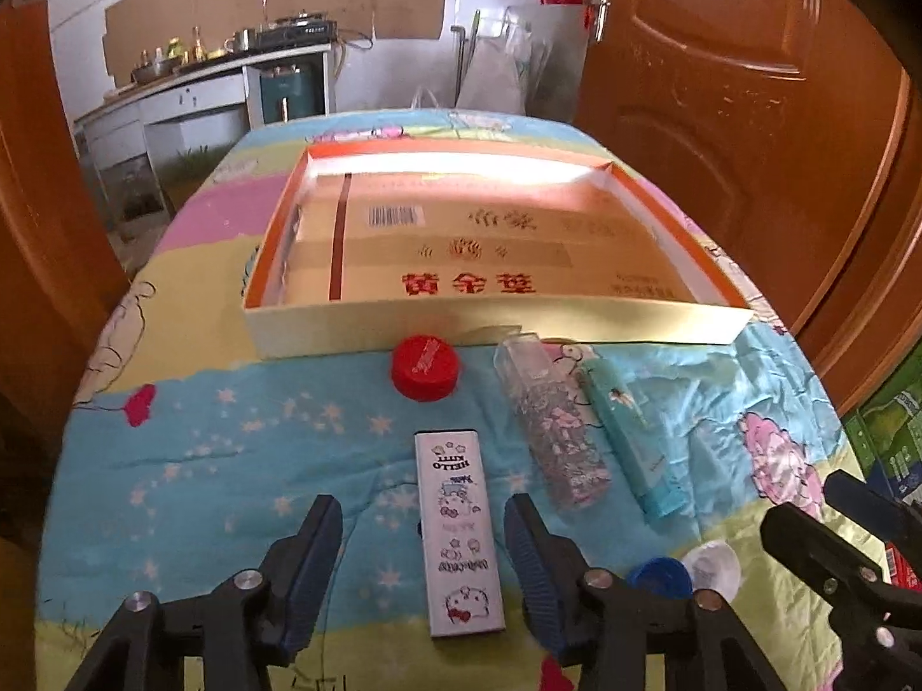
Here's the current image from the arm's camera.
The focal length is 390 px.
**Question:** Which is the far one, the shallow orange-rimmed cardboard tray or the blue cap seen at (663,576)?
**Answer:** shallow orange-rimmed cardboard tray

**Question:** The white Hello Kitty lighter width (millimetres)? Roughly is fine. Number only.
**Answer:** 24

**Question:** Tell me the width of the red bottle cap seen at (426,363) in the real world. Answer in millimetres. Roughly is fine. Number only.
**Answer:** 29

